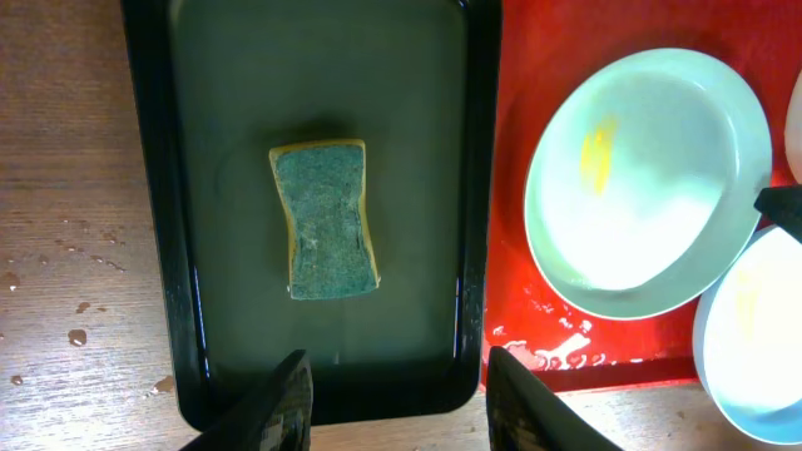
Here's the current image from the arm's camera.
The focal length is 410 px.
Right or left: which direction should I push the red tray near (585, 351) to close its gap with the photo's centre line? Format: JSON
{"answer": "left"}
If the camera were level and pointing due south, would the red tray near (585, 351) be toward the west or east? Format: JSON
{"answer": "west"}
